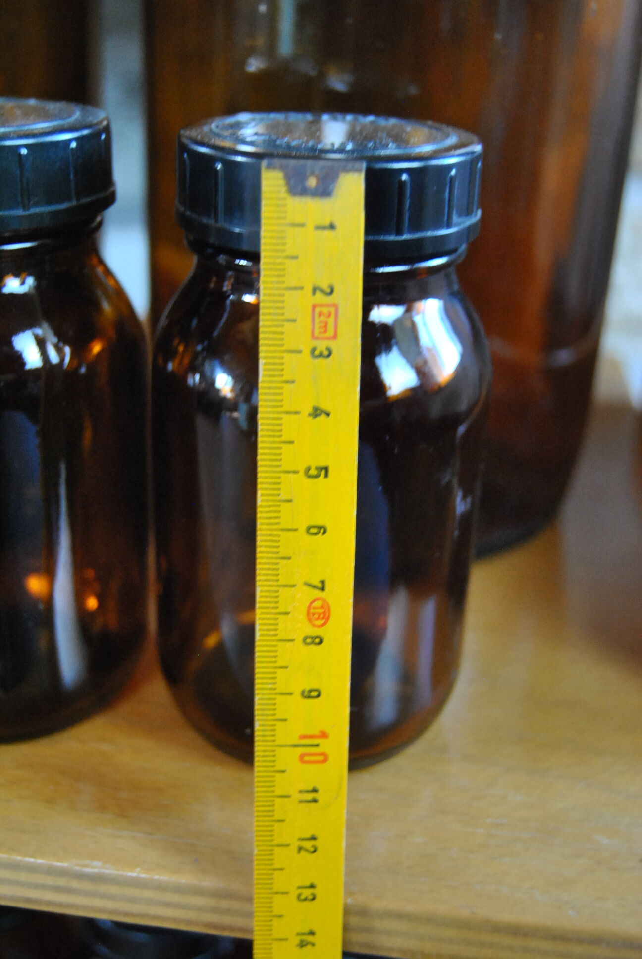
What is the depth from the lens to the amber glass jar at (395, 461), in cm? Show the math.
Edge pixels: (354, 116), (354, 766)
Physical size parallel to the image plane: about 12.6 cm
Size in the image = 766 - 116 = 650 px
Focal length: about 1230 px
Distance = focal length * physical size / size in the image = 1230 * 12.6 / 650 = 23.8 cm
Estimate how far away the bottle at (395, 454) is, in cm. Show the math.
Edge pixels: (354, 113), (354, 766)
Physical size parallel to the image plane: about 12.7 cm
Size in the image = 766 - 113 = 653 px
Distance = focal length * physical size / size in the image = 1230 * 12.7 / 653 = 23.9 cm
